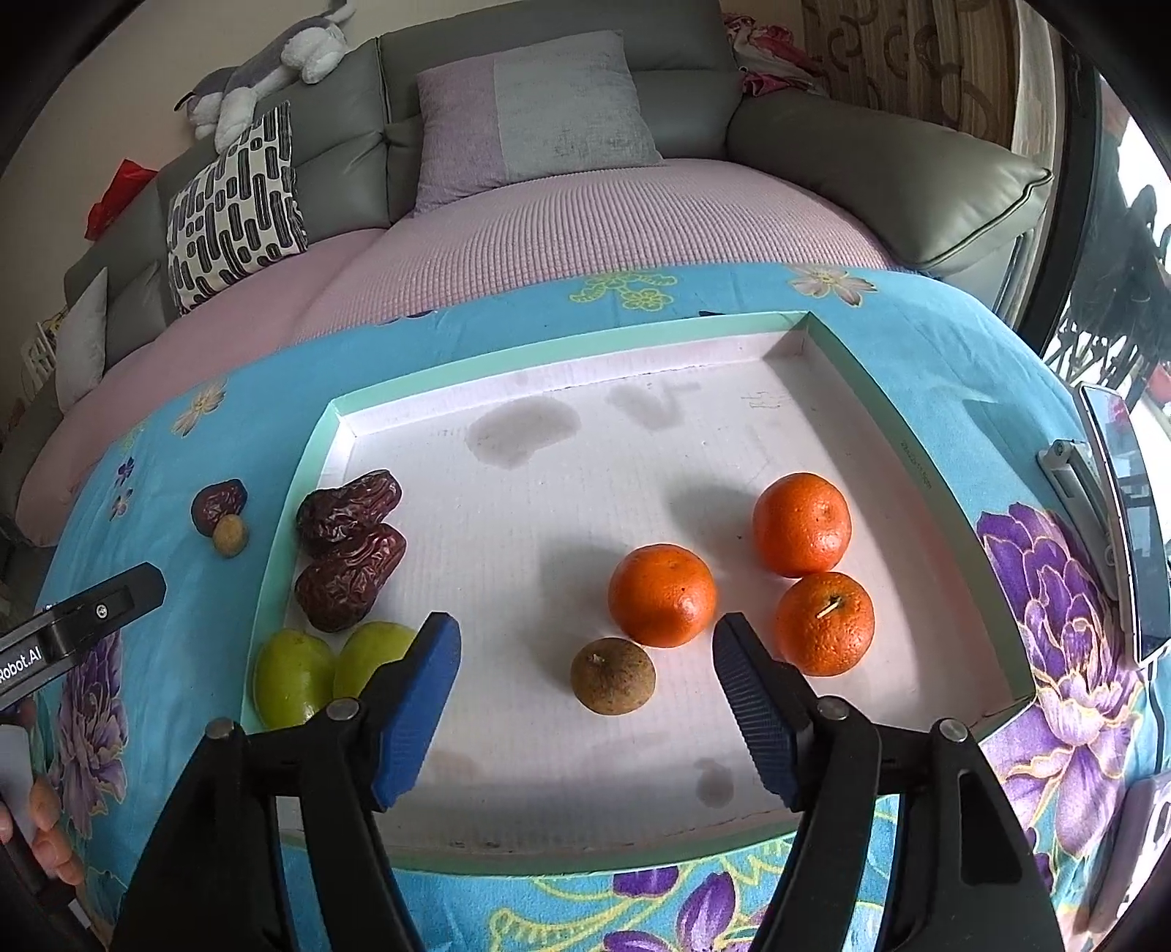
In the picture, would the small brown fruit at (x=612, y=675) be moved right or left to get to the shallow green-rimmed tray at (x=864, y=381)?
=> Right.
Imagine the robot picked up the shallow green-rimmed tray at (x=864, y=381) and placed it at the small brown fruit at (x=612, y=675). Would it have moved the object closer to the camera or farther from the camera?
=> Closer.
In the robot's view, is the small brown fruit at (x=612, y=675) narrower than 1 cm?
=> No.
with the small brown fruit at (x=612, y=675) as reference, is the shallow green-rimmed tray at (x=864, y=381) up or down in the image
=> Up.
